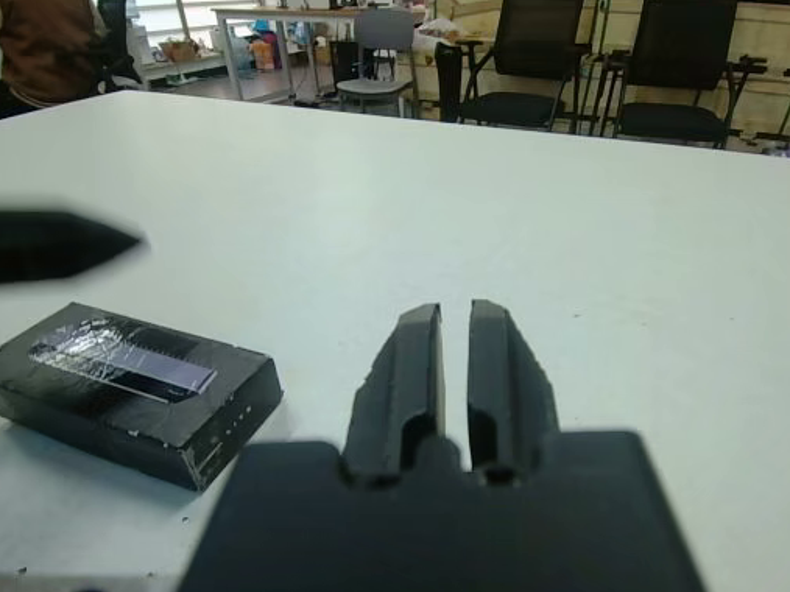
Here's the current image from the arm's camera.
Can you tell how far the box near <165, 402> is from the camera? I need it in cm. 18.2 cm
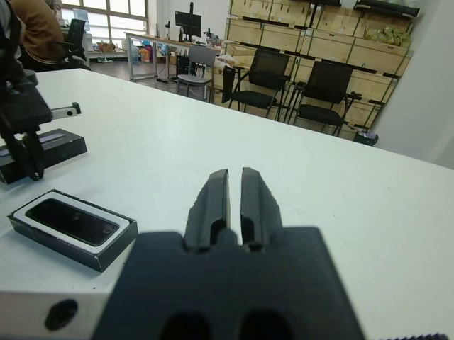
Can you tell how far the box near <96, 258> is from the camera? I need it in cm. 17.7 cm
